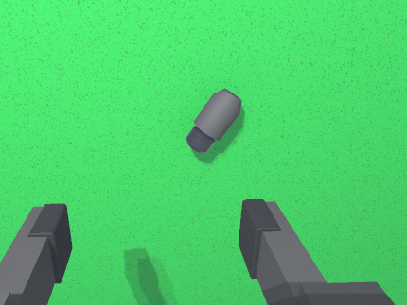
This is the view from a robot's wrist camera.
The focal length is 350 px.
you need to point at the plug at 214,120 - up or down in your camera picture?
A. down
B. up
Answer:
B
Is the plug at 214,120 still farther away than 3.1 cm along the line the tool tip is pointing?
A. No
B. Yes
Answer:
B
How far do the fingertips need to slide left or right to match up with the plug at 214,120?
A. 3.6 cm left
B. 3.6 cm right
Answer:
B
